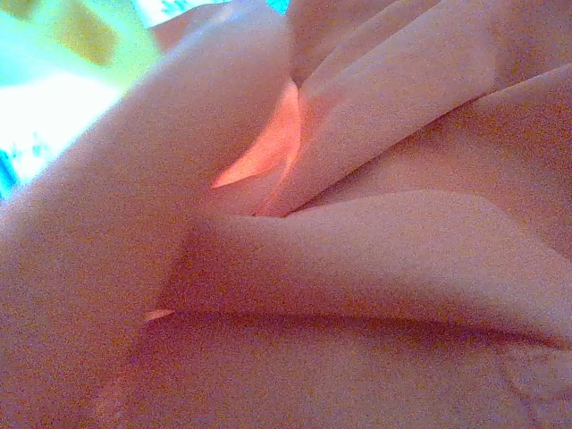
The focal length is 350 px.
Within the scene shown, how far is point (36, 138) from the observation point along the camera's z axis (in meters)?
0.338

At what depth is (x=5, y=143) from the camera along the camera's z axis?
14.10 inches

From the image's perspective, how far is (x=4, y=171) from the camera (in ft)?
1.168
